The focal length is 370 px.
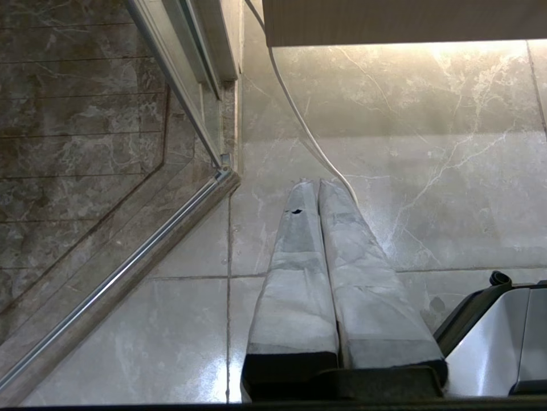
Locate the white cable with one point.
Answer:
(297, 116)

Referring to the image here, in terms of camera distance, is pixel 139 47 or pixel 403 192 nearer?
pixel 403 192

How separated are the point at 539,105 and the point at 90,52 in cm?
84.1

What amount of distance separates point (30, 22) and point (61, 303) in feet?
1.813

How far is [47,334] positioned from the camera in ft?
1.777

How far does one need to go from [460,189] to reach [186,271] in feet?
1.585

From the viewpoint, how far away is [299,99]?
68.2 cm

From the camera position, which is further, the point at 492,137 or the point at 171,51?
the point at 492,137

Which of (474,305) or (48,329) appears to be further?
(48,329)

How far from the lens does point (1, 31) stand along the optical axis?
0.719 m

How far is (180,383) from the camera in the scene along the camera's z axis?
21.47 inches

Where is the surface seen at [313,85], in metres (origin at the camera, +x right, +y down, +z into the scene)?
(0.071, -0.223, 0.689)

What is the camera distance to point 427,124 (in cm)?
65.9

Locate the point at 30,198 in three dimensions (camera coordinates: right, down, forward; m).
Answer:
(-0.408, -0.010, 0.615)

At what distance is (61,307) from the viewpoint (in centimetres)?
55.0

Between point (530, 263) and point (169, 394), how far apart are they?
606 mm

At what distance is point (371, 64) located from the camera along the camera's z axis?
69.6cm

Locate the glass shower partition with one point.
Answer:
(61,143)

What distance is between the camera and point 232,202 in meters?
0.631
